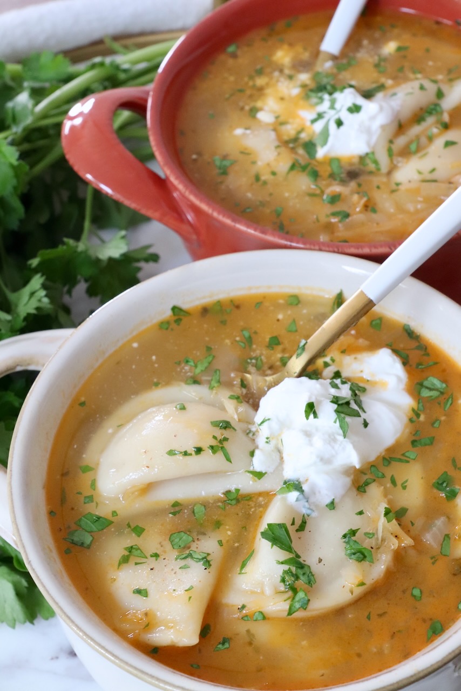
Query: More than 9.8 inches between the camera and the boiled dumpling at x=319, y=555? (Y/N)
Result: Y
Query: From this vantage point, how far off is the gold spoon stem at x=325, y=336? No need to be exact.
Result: 39 centimeters
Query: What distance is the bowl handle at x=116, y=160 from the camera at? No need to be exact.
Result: 44 centimeters
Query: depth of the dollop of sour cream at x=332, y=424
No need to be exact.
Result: 36 centimeters
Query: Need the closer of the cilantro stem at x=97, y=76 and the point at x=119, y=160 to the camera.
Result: the point at x=119, y=160
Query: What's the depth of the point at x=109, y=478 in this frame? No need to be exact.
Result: 37 centimeters
